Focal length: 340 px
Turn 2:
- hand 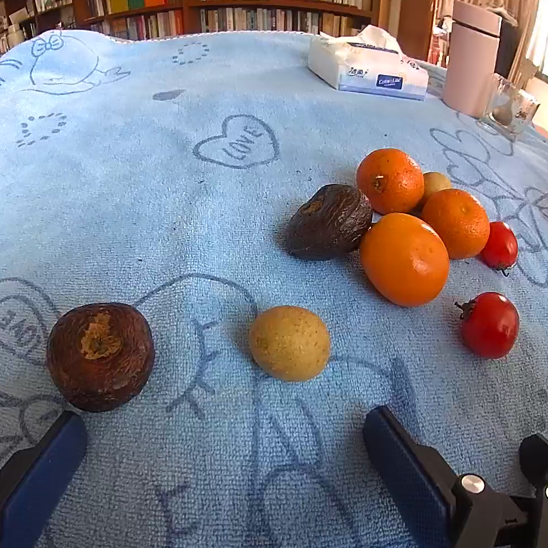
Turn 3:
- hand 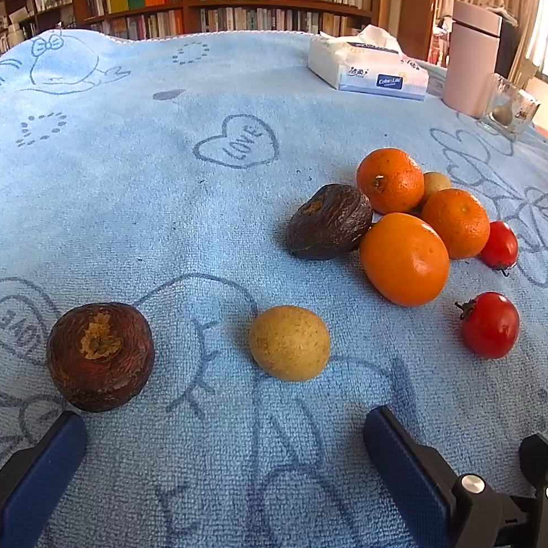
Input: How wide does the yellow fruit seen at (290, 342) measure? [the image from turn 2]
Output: 28mm.
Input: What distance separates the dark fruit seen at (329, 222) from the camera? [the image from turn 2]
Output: 134mm.
